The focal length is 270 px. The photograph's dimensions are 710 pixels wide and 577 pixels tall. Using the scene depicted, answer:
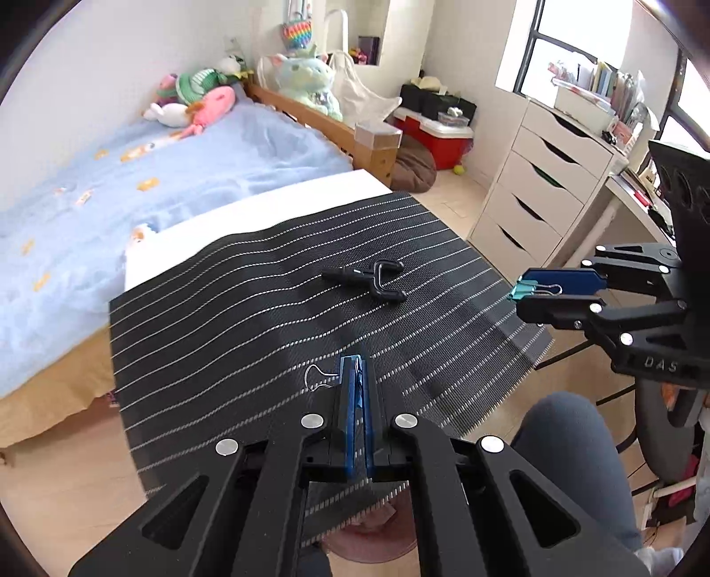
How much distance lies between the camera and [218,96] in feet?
2.38

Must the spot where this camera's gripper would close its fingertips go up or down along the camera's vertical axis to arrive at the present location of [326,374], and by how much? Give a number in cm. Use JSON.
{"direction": "down", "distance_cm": 2.3}

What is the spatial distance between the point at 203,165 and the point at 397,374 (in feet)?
2.20

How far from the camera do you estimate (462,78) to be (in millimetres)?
1145

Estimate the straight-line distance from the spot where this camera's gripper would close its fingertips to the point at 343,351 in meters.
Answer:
0.10

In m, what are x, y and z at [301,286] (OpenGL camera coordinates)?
(-0.056, 0.015, -0.264)

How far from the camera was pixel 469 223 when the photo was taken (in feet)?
3.95

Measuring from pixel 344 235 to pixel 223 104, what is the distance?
3.141 ft

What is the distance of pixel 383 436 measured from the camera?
0.244 ft

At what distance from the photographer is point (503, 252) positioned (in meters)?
0.97

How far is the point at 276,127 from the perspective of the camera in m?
0.59

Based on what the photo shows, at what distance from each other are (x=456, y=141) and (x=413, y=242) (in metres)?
1.41

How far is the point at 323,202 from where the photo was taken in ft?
1.15

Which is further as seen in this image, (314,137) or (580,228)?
(580,228)

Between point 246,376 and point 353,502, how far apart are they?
12.7 cm

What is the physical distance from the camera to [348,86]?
1055 mm

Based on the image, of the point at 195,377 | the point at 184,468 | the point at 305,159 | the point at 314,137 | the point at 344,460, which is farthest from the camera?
the point at 314,137

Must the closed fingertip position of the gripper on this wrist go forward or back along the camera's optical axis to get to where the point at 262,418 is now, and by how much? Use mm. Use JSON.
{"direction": "forward", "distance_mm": 51}

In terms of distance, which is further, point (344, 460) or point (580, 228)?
point (580, 228)

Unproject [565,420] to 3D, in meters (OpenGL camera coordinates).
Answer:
(0.230, -0.132, -0.216)

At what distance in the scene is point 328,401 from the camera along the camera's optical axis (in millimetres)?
91

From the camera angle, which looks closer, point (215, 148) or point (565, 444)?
point (565, 444)

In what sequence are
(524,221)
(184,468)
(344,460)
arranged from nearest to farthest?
(344,460) → (184,468) → (524,221)

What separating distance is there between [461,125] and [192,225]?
60.63 inches

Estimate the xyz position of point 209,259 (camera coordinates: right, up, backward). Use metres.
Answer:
(-0.162, 0.045, -0.264)

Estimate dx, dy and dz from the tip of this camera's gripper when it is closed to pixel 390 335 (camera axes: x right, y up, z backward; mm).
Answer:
(29, 4, -110)

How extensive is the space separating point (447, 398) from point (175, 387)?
23.3 centimetres
